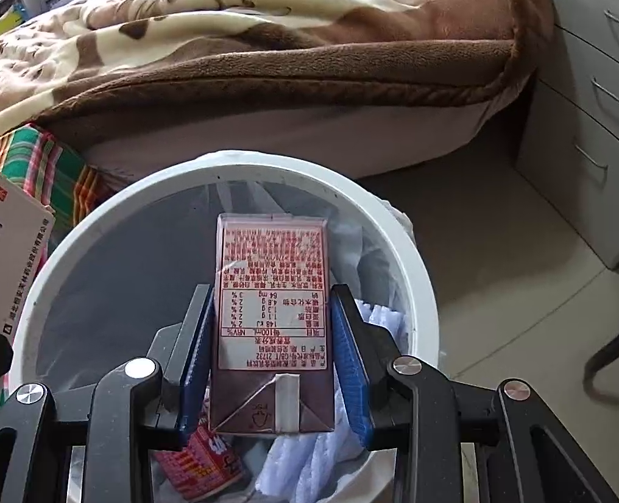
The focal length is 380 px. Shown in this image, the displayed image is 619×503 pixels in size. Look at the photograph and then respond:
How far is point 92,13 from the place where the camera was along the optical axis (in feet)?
2.265

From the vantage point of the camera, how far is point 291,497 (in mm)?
161

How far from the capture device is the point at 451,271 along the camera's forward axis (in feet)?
2.321

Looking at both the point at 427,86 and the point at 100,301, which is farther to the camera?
the point at 427,86

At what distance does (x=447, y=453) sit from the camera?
57 millimetres

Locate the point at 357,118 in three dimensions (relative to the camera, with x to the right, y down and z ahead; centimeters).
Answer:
(6.7, -17.5, 47.7)

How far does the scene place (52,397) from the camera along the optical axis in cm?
6.4

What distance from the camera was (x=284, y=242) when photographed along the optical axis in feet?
0.372

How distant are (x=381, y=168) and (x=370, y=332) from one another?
52.6cm

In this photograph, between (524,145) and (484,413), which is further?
(524,145)

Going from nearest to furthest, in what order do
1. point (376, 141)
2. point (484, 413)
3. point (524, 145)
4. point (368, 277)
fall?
point (484, 413) → point (368, 277) → point (376, 141) → point (524, 145)

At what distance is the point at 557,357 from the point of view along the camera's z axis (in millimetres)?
567

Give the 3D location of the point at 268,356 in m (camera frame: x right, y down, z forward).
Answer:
(-0.011, 0.030, 0.104)

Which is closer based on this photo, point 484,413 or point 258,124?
point 484,413

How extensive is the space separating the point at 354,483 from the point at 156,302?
0.654 feet

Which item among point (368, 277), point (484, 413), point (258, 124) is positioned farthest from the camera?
point (258, 124)

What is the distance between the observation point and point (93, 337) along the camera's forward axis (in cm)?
22.4

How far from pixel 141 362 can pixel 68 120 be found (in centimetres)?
43.9

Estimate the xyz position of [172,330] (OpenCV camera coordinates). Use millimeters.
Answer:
(-35, 21, 93)

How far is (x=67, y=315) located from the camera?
20.8 cm

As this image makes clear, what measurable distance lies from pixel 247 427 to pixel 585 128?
2.545 feet

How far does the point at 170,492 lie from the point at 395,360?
202 mm

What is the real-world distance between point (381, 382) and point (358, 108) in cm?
44.5
